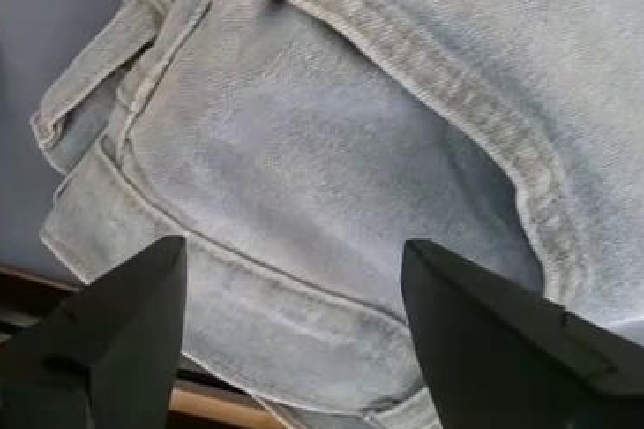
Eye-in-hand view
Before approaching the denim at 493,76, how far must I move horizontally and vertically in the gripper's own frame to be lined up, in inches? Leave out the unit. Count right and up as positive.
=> [2, 1]
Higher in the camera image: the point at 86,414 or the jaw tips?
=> the jaw tips
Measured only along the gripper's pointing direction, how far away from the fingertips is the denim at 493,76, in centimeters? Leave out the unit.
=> 3
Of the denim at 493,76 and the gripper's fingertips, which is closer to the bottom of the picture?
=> the gripper's fingertips
